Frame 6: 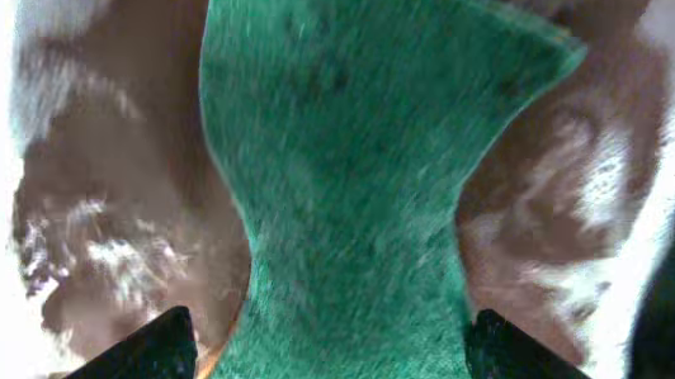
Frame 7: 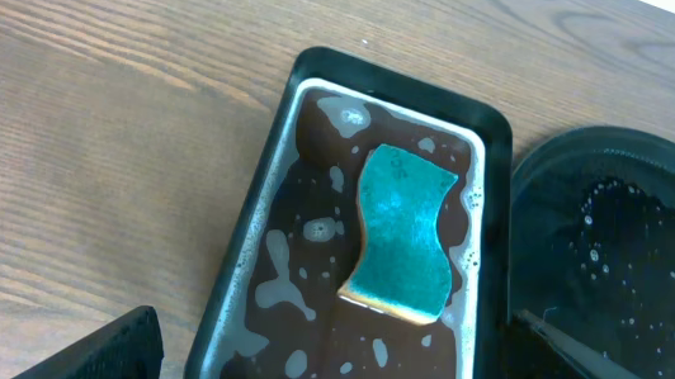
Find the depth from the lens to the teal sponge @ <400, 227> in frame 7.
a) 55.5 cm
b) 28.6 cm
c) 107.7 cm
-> b
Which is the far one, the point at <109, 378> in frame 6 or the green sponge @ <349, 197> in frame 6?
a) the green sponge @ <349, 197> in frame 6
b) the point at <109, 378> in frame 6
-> a
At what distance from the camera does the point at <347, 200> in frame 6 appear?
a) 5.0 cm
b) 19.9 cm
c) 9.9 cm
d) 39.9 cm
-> c
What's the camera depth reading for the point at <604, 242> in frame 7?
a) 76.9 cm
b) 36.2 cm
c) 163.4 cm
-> b
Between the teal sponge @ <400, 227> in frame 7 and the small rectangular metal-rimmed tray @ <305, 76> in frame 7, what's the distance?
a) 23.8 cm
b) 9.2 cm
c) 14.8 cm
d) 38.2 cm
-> c
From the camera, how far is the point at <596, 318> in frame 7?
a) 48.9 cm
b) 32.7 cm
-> b
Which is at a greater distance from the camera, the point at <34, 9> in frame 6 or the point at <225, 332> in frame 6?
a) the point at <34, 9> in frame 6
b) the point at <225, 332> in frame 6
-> b
